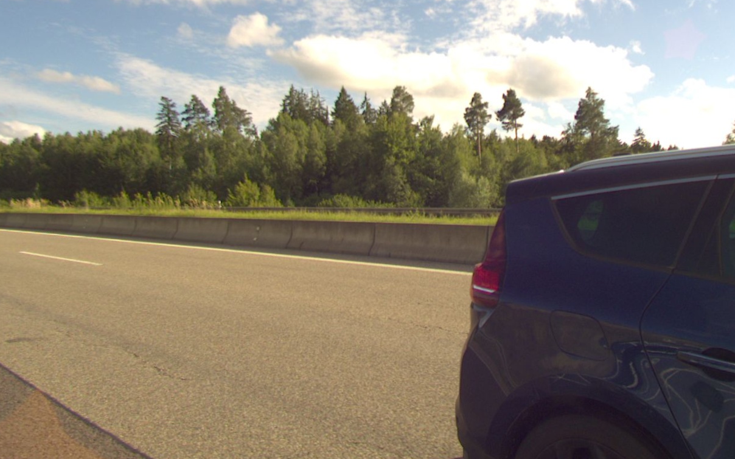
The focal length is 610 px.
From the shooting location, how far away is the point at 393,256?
47.3 feet

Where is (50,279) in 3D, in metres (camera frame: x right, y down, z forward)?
(-5.90, 0.89, 12.29)

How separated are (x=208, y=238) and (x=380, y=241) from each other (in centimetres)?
816

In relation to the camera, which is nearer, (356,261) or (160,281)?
(160,281)

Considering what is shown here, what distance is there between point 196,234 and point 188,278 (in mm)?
10411

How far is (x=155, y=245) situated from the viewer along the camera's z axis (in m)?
21.2

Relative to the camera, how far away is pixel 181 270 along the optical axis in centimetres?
1338

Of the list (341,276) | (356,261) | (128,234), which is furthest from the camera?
(128,234)

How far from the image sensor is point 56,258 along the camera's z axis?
17.2 m

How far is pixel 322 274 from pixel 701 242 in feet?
31.1

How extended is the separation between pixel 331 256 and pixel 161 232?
10.7 meters

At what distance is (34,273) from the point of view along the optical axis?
13592 millimetres

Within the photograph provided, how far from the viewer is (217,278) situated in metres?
11.6

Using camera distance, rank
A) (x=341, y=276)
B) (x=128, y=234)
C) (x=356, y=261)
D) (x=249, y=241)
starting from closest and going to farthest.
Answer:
(x=341, y=276)
(x=356, y=261)
(x=249, y=241)
(x=128, y=234)

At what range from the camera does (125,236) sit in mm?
25921

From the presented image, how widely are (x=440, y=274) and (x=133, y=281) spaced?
5635 mm

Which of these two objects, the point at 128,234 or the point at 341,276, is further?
the point at 128,234

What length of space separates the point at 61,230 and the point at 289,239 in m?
18.5

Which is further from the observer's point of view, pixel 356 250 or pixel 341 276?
pixel 356 250

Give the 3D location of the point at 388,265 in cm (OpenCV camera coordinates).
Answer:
(47, 74, 1309)

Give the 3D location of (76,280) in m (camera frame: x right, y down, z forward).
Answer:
(-5.33, 0.89, 12.04)

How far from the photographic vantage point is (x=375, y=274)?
11.5 m

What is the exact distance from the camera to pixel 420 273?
11274 millimetres
